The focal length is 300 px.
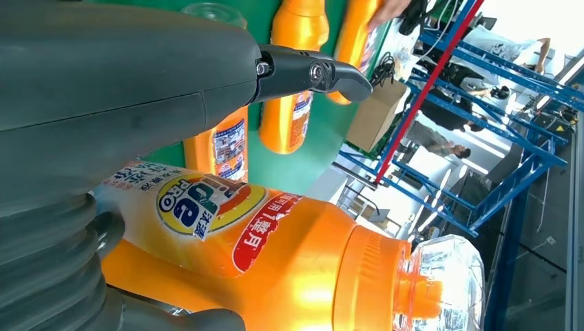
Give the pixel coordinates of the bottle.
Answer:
(275, 256)

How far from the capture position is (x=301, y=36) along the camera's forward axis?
37.7 cm
